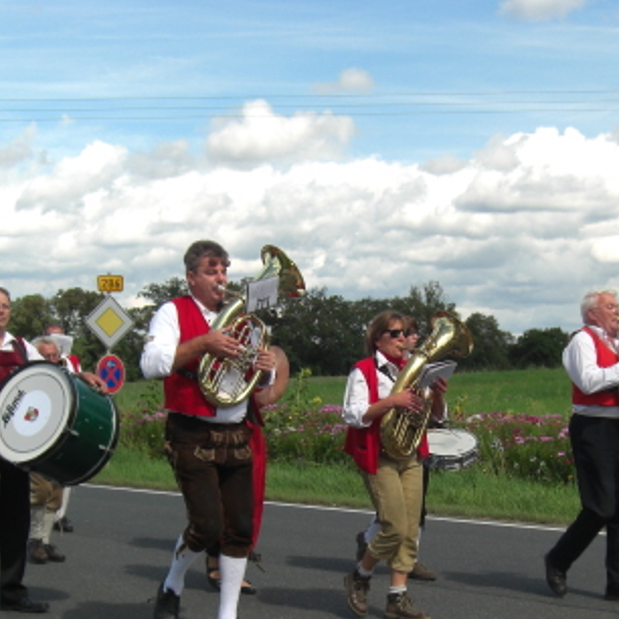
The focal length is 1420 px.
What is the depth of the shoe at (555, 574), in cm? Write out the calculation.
Edge pixels: (545, 556), (560, 598)
True size parallel to the image plane ≈ 25.2 cm
Size in pixels = √((560 − 545)² + (598 − 556)²) = 45 px
Depth = focal length × true size ÷ size in pixels = 1420 × 25.2 ÷ 45 = 795.2 cm
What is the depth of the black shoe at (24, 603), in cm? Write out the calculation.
Edge pixels: (0, 599), (48, 604)
True size parallel to the image plane ≈ 26.6 cm
Size in pixels = √((48 − 0)² + (604 − 599)²) = 48 px
Depth = focal length × true size ÷ size in pixels = 1420 × 26.6 ÷ 48 = 786.9 cm
